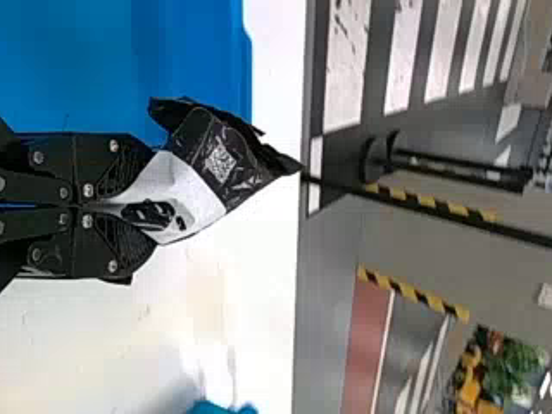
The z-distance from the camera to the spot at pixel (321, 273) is 2.40 meters.
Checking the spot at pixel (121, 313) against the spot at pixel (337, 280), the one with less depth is the spot at pixel (121, 313).
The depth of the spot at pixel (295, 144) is 0.52 meters.
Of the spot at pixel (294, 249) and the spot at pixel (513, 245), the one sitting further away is the spot at pixel (513, 245).
